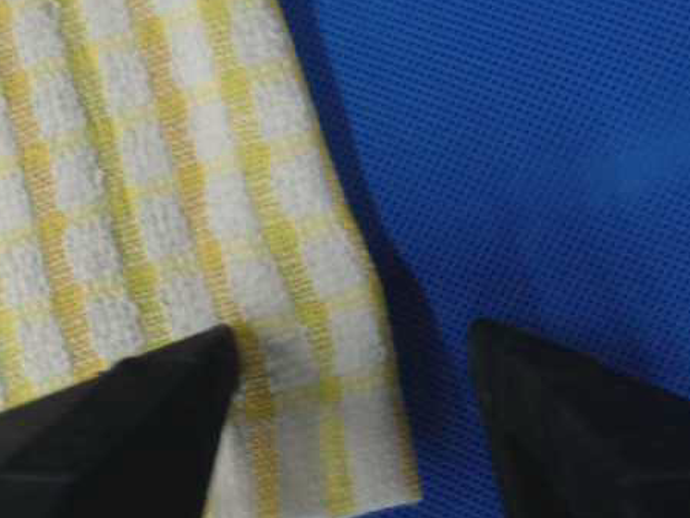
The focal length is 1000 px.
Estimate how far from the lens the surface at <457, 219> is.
168 mm

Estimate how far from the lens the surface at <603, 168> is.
164 mm

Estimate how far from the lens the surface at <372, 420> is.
159 mm

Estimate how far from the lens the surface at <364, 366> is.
159 mm

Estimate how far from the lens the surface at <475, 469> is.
164 mm

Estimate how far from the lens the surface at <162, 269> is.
165 mm

